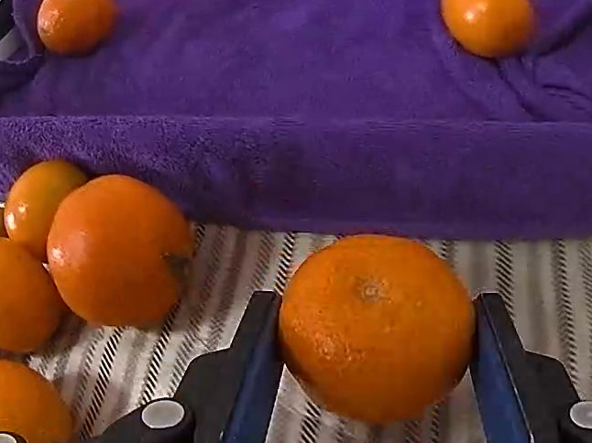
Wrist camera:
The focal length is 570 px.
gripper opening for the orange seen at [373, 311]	38 millimeters
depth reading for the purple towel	217 millimeters
